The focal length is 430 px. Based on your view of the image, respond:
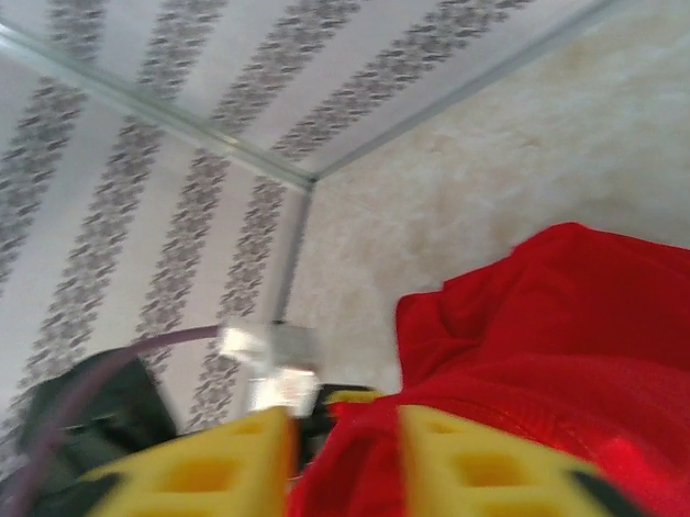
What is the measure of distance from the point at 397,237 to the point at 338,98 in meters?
0.266

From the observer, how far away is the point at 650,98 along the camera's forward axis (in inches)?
14.49

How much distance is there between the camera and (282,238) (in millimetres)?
930

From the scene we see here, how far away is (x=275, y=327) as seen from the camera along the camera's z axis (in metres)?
0.257

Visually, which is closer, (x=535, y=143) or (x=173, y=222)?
(x=535, y=143)

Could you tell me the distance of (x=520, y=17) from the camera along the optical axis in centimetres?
50.0

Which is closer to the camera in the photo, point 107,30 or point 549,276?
point 549,276

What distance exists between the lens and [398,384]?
507 mm

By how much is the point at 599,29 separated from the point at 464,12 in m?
0.151

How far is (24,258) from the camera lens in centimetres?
66.9

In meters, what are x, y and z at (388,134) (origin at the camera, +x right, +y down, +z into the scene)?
(0.073, -0.209, 0.730)

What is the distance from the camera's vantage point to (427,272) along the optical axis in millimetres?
530

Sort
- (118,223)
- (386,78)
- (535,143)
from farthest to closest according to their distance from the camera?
(118,223) → (386,78) → (535,143)

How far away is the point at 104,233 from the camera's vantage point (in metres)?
0.739

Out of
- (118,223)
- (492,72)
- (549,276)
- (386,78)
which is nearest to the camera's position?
(549,276)

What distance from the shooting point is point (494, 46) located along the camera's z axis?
546mm

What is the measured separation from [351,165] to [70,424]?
0.655m

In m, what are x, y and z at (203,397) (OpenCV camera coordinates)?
(-0.261, 0.258, 0.793)

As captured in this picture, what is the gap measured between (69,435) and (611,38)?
0.542 meters

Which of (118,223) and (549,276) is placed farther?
(118,223)

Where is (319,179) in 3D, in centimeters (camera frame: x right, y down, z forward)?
(-5.4, -16.5, 90.9)

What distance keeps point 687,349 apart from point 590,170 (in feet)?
0.641

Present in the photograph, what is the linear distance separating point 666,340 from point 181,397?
2.416 ft
